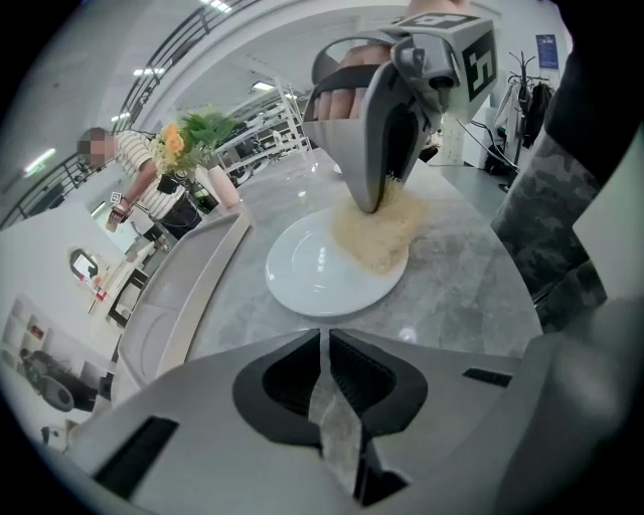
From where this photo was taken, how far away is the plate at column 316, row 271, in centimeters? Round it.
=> 15 centimeters
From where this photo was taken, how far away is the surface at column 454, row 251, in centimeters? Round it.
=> 12 centimeters
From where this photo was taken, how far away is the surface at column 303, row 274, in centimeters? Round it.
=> 15 centimeters
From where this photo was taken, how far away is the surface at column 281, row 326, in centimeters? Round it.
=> 13 centimeters
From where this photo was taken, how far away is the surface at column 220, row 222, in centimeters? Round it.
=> 28 centimeters
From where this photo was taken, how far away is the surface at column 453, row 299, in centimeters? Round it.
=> 10 centimeters
